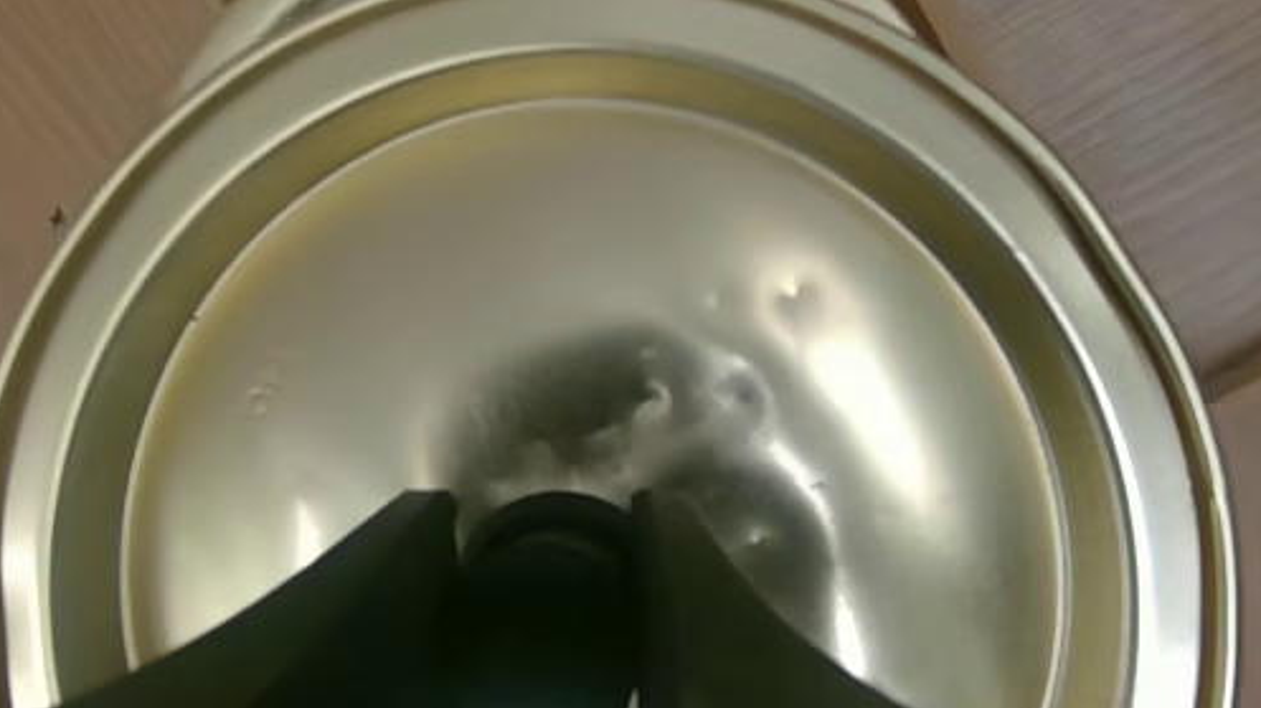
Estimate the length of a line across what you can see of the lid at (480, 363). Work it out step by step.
Actual size ≈ 15.8 cm
Opposite edges: (33, 304), (1217, 461)
Apparent size = √((1217 − 33)² + (461 − 304)²) = 1194 px
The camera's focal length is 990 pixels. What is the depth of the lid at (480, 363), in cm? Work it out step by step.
Distance = focal length × actual size ÷ apparent size = 990 × 15.8 ÷ 1194 = 13.1 cm
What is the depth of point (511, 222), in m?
0.136
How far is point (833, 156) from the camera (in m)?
0.131
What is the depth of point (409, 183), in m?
0.137
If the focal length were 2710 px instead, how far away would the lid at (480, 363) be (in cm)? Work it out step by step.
Distance = focal length × actual size ÷ apparent size = 2710 × 15.8 ÷ 1194 = 35.9 cm
